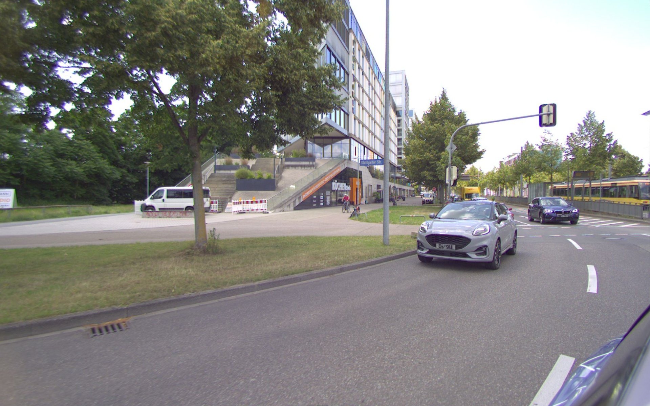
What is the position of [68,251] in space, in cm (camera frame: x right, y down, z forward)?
(-750, 150, 999)

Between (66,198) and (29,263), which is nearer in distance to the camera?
(29,263)

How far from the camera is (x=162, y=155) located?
9.42m

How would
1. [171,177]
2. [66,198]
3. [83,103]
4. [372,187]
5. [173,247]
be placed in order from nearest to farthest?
[83,103]
[173,247]
[66,198]
[171,177]
[372,187]

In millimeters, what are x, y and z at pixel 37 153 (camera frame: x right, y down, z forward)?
(-28670, -4494, 33992)

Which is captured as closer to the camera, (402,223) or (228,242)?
(228,242)

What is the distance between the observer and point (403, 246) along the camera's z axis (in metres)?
10.2

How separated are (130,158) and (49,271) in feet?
157

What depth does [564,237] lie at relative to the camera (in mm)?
13029

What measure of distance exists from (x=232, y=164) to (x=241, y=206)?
1308 cm

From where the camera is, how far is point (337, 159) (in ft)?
153

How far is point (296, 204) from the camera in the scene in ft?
109

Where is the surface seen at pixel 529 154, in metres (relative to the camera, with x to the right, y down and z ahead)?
(29.21, -6.06, 46.97)

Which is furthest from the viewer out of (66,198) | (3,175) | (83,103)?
(66,198)

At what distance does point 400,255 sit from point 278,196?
24.3m

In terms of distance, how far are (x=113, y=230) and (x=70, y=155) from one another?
30.7m

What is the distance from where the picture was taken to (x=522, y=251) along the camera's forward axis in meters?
9.92

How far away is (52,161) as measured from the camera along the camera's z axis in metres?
39.9

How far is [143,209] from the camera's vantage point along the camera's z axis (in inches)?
1004

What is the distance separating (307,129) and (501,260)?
6.68 m

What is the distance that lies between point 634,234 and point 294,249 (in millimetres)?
13471

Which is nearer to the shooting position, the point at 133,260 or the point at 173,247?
the point at 133,260

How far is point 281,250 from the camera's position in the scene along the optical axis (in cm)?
1044
